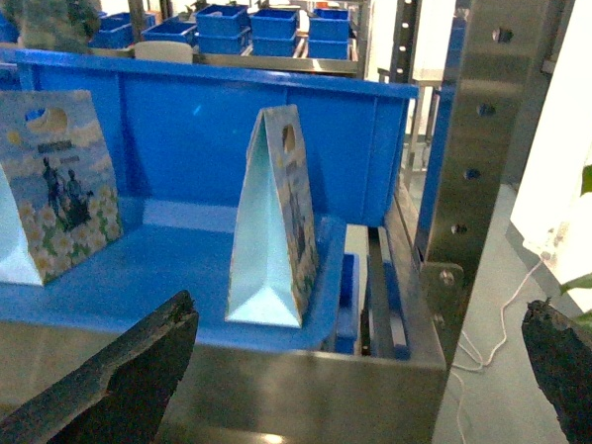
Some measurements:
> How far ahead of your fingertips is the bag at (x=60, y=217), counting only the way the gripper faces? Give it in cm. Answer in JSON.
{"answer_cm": 21.7}
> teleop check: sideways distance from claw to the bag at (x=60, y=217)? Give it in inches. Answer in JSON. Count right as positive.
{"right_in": -9.7}
